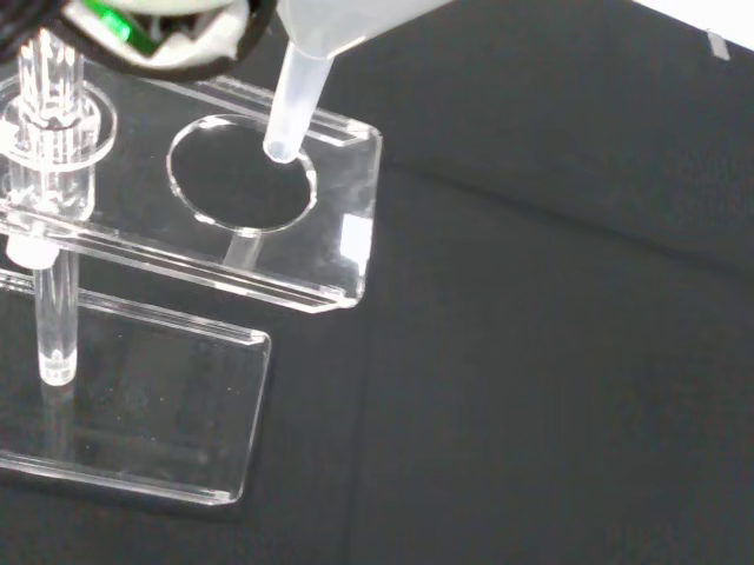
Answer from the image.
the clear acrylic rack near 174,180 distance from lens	21.0 centimeters
